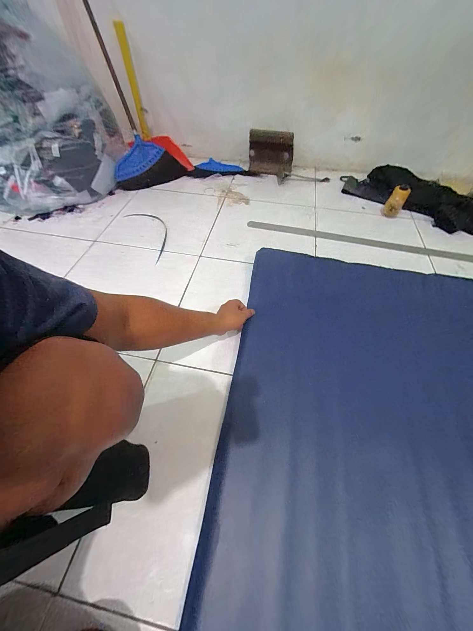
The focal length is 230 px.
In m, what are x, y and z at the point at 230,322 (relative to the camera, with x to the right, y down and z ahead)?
(-0.014, 0.016, 0.531)

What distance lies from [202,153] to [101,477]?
1576 millimetres

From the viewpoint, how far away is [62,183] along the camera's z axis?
0.870 meters

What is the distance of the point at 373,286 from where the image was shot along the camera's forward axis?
0.685 m

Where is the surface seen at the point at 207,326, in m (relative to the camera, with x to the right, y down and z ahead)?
(-0.063, 0.023, 0.487)

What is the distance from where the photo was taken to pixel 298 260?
716mm

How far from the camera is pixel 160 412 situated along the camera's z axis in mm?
511

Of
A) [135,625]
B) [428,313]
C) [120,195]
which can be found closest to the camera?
[135,625]

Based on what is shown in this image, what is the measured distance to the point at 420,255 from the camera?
0.822 metres

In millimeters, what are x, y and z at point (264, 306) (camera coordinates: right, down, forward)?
(86, -27, 704)

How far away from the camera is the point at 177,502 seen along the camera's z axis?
42.0 centimetres

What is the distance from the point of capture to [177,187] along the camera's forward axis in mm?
1095

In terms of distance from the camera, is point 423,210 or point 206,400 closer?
point 206,400

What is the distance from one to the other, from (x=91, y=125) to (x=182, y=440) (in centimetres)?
113.3

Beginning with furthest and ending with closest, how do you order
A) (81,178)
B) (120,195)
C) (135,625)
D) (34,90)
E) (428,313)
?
(120,195), (81,178), (34,90), (428,313), (135,625)

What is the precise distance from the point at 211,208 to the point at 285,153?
21.38 inches

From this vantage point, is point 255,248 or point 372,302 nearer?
point 372,302

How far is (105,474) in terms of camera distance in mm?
433

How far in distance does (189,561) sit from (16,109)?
1.231 meters

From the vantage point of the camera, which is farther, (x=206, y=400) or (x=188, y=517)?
(x=206, y=400)

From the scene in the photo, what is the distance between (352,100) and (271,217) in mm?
683

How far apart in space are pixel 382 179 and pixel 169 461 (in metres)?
1.405

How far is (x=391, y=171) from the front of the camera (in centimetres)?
106.0
